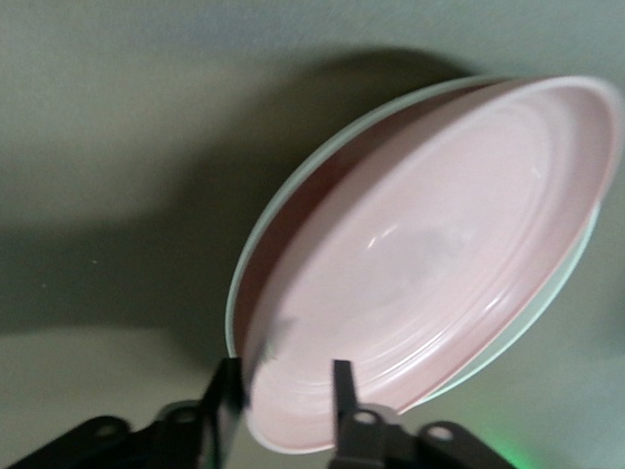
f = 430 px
The off-center distance of the round pale pink plate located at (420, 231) from the gripper centerline is 5.6 cm right.
Per the wrist feed, pointing the jaws at the round pale pink plate needs a move up.
